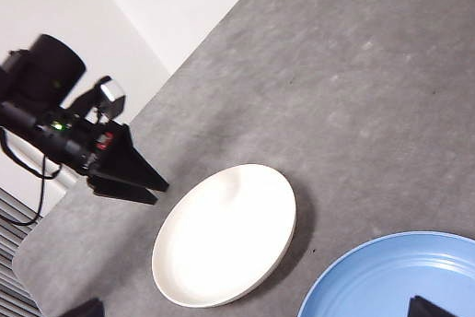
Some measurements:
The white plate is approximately 8 in in width.
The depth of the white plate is 20 in.
